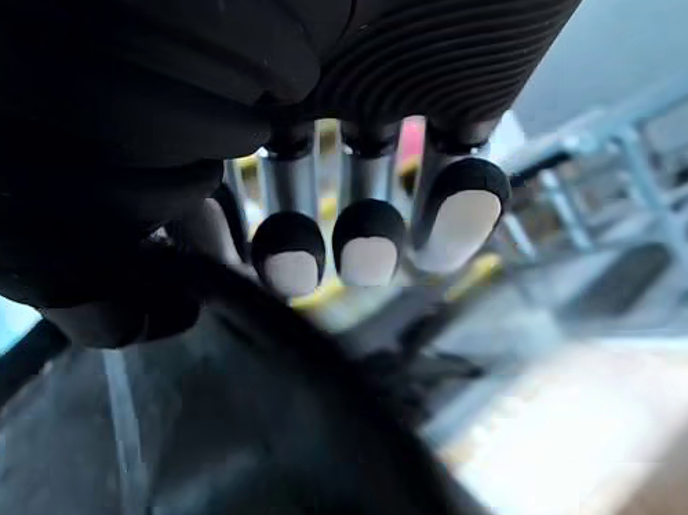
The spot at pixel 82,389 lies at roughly 10.2 cm from the camera.
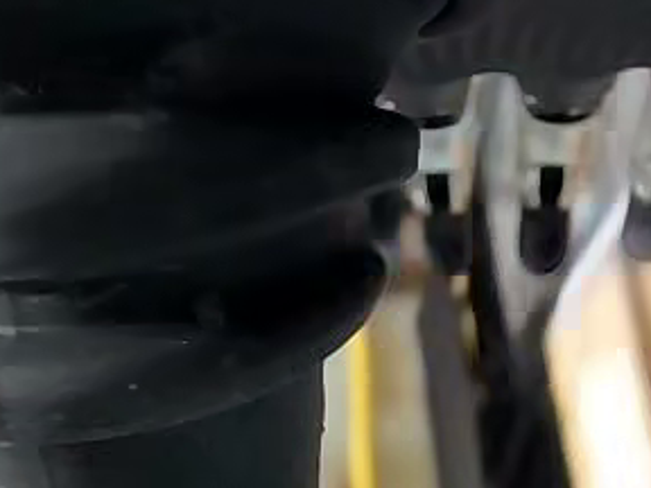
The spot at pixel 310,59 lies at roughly 5.6 cm from the camera.
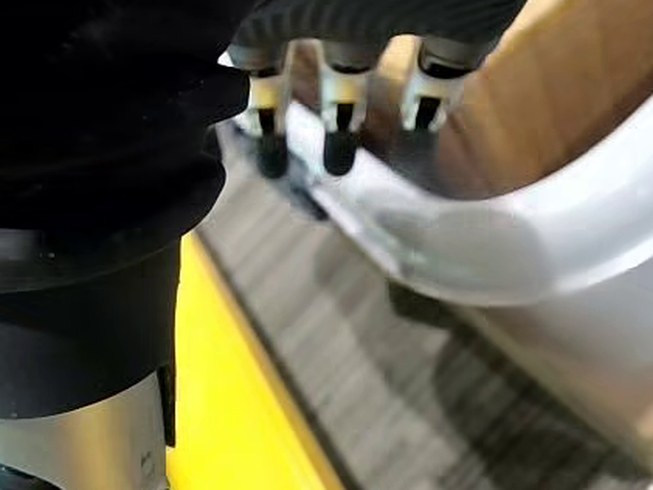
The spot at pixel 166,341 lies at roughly 6.9 cm from the camera.
